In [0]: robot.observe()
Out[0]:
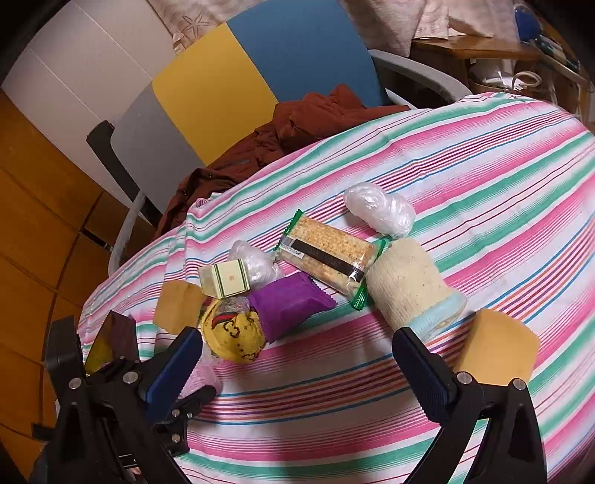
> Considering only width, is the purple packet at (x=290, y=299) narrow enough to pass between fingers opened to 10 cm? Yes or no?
yes
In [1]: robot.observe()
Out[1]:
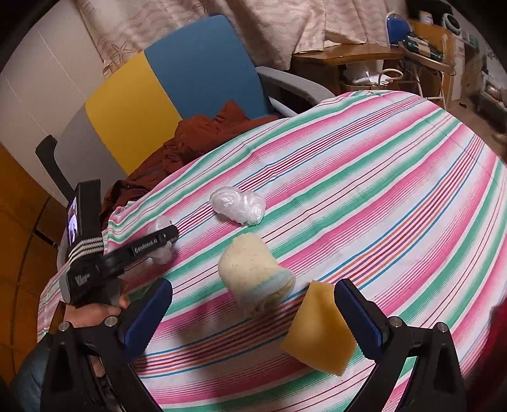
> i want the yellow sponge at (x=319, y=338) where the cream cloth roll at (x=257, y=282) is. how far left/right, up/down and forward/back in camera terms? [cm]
left by 5; up by 4; forward by 4
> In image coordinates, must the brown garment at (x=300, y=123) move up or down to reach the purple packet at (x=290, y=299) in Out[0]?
down
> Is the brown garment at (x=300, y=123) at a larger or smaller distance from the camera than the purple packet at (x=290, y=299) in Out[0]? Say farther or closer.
farther
